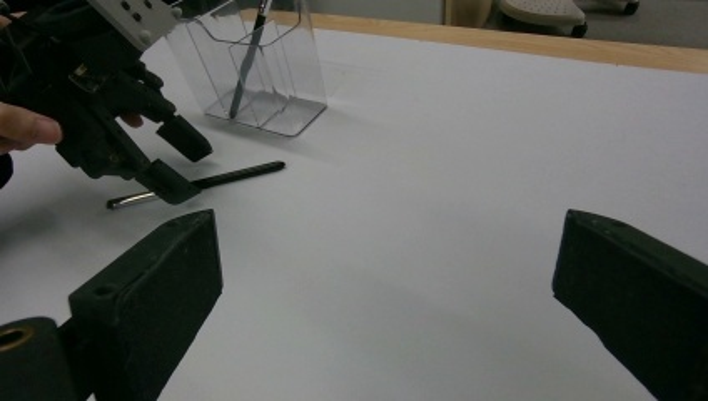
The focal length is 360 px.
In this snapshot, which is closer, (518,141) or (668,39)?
(518,141)

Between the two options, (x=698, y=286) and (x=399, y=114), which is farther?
(x=399, y=114)

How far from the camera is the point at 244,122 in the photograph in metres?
0.352

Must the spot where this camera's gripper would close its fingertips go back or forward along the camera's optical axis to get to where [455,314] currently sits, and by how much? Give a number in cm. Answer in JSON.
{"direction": "forward", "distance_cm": 8.4}

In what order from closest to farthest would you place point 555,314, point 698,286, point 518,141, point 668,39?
point 698,286
point 555,314
point 518,141
point 668,39

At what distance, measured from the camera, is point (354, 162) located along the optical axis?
29.5cm

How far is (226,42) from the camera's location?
0.283 m

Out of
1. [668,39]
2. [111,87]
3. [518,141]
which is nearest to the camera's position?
[111,87]

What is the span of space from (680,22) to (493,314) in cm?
210.0

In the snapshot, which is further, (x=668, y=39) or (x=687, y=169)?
(x=668, y=39)

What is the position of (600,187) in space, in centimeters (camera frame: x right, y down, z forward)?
(16.7, -0.8, 24.3)

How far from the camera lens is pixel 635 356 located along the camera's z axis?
0.073 m

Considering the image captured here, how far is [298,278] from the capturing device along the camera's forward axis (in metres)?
0.226

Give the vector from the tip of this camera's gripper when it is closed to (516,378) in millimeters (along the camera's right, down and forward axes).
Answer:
(68, 78, 58)

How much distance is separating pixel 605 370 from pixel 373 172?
184 millimetres

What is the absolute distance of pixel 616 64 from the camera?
375mm

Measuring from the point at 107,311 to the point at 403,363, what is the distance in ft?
0.514

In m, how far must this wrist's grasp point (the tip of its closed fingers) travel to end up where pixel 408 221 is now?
0.136

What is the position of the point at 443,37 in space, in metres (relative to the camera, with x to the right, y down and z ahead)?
(0.117, -0.212, 0.472)

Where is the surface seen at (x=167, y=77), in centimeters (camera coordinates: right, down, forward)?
(-23.4, -15.4, 45.6)

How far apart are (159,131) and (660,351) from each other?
0.321 m

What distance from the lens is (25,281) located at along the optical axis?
25.3cm

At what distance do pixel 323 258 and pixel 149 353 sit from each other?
172 mm

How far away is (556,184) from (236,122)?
0.287 metres

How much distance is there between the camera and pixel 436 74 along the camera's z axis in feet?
1.225

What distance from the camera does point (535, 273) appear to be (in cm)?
20.7

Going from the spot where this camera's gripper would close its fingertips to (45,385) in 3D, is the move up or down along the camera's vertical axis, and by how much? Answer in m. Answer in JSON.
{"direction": "down", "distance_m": 0.017}
